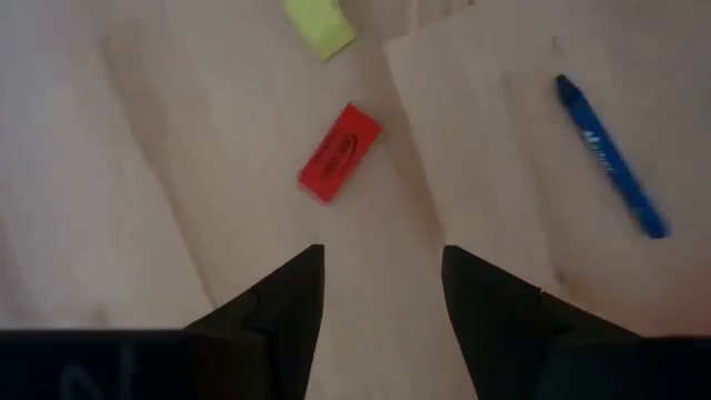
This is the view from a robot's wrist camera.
(1) In the direction the gripper is pointing, how far off is the green eraser? Report lengths in centimeters. Round it. Tell me briefly.
Solution: The green eraser: 9cm.
(2) Camera frame question: should the TCP go up or down to point at the green eraser? Tell me briefly.
Solution: In the picture, up.
(3) Figure out whether the green eraser lies left or right of the hand. Tell me briefly.
Solution: Left, no doubt.
